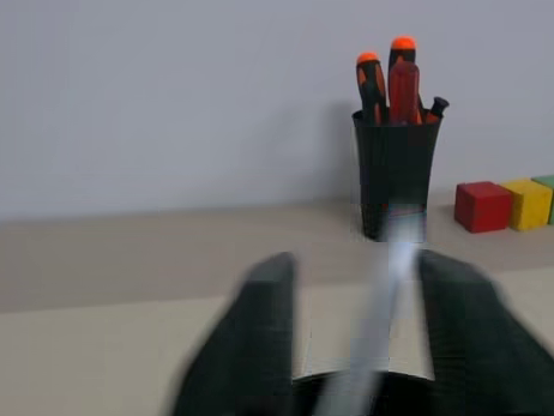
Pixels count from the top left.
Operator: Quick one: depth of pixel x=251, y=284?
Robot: 8.4 centimeters.
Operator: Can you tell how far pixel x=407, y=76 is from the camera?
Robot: 39.9 centimeters.
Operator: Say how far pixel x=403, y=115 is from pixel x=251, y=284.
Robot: 36.4 centimeters.
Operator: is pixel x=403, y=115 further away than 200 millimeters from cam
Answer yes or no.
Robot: Yes.
